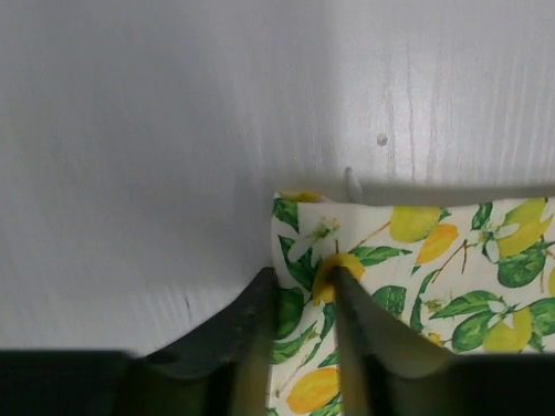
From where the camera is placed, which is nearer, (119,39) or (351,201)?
(119,39)

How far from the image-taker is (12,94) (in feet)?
0.378

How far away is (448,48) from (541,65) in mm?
32

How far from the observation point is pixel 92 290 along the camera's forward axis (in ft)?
0.452

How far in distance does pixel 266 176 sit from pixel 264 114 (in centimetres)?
1.8

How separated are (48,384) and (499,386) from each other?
0.034 meters

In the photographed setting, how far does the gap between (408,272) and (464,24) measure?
0.079 meters

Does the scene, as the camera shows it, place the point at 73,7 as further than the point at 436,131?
No

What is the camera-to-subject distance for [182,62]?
0.381 feet

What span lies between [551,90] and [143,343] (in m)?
0.157

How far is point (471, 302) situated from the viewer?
0.156m

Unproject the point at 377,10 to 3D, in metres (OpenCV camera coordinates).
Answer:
(0.027, -0.053, 0.116)

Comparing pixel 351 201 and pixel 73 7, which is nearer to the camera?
pixel 73 7

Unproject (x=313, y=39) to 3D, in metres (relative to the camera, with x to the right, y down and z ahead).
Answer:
(0.010, -0.046, 0.117)

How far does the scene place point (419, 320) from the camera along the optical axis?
0.513 feet

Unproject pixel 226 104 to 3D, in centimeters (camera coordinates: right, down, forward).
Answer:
(-1.4, -2.9, 12.1)

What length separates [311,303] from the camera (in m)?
0.142

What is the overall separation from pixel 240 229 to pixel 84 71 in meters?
0.060

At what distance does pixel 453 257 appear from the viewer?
0.146 m

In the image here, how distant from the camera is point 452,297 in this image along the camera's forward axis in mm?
154

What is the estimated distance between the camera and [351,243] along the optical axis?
0.133 m
